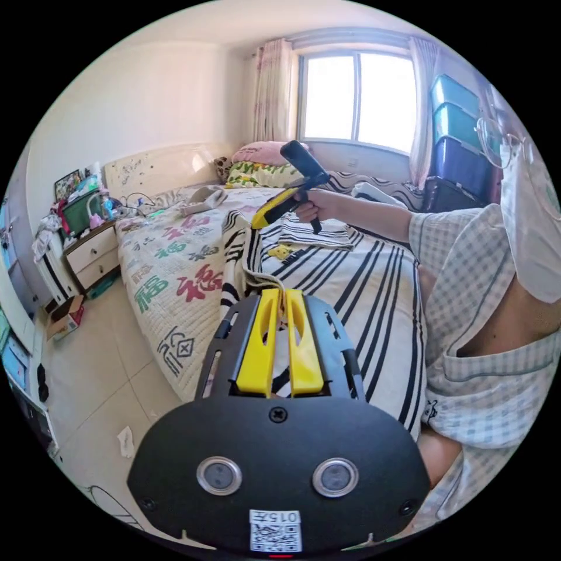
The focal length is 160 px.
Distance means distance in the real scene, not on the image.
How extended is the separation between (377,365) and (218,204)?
3.051ft

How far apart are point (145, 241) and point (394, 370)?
0.84 metres

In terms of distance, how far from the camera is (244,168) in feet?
4.77

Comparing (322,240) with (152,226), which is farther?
(152,226)

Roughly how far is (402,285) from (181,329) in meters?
0.44

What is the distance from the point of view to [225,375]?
6.2 centimetres

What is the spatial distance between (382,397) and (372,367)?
1.56 inches

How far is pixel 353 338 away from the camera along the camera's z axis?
0.21 meters

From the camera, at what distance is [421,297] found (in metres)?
0.30

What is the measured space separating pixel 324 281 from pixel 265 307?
237 millimetres

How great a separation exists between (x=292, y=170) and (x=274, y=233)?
1.18 metres

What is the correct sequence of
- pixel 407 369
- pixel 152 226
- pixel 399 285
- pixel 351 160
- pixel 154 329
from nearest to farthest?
pixel 407 369
pixel 154 329
pixel 399 285
pixel 152 226
pixel 351 160

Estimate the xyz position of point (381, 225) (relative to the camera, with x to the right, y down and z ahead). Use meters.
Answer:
(0.222, -0.136, 0.316)

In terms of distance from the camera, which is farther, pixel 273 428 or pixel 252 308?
pixel 252 308

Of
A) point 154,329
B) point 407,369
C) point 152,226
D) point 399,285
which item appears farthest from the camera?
point 152,226

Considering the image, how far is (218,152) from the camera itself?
167.9 centimetres

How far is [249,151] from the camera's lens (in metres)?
1.41

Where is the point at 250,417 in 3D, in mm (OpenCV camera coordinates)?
(-11, 44, 43)

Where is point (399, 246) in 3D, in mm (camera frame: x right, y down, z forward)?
(408, -137, 478)

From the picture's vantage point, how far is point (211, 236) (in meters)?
0.48

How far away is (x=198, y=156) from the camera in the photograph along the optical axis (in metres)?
1.50

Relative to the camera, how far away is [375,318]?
23.4 cm

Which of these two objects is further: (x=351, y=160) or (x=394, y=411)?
(x=351, y=160)
